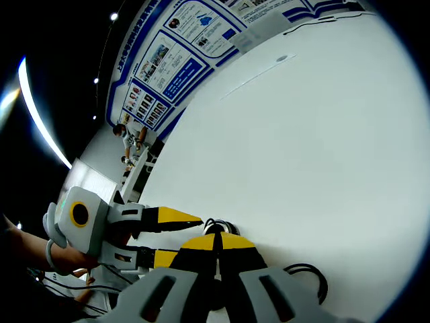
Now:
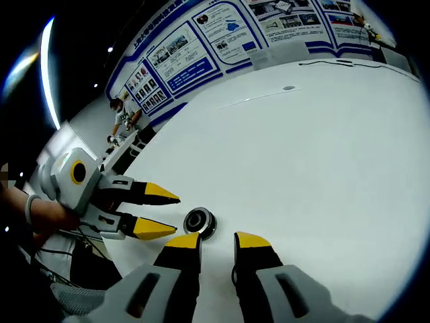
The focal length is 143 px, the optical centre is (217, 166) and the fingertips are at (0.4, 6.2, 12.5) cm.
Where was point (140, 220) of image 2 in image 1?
[159, 252]
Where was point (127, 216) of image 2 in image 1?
[144, 250]
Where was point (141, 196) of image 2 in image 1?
[155, 224]
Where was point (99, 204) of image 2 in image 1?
[113, 240]
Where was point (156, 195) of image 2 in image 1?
[171, 222]
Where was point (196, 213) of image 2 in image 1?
[213, 229]
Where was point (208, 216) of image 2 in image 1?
[227, 229]
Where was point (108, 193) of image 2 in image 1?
[120, 225]
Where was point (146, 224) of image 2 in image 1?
[166, 256]
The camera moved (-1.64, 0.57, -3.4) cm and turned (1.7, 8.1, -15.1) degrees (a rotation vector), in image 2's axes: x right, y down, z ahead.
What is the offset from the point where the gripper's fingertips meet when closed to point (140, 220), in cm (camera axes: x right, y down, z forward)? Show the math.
Same point in image 1: (159, 252)
Lens distortion: too large to triangulate
Estimated depth ≈ 13.6 cm
Right of the camera ≈ -8.7 cm
Down from the camera ≈ 6.1 cm
From the fingertips = (right, down, depth) - fingertips = (-8.7, 6.1, 13.6) - (0.4, 6.2, 12.5) = (-9.1, -0.1, 1.1) cm
Would closing now pinch that exact spot? no
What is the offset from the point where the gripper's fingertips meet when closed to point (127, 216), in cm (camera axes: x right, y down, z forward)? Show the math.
Same point in image 1: (144, 250)
Lens distortion: too large to triangulate
Estimated depth ≈ 13.5 cm
Right of the camera ≈ -10.5 cm
Down from the camera ≈ 5.8 cm
From the fingertips = (right, down, depth) - fingertips = (-10.5, 5.8, 13.5) - (0.4, 6.2, 12.5) = (-10.9, -0.4, 1.0) cm
Would closing now pinch that exact spot? no
